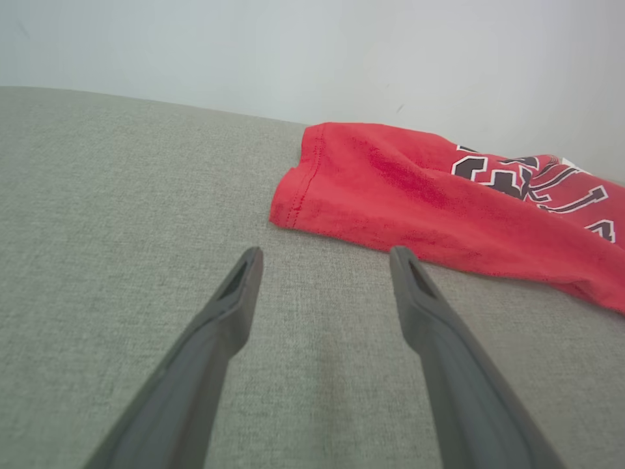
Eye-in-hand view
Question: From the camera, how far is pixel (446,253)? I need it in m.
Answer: about 0.212 metres

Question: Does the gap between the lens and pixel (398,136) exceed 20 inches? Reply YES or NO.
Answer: NO

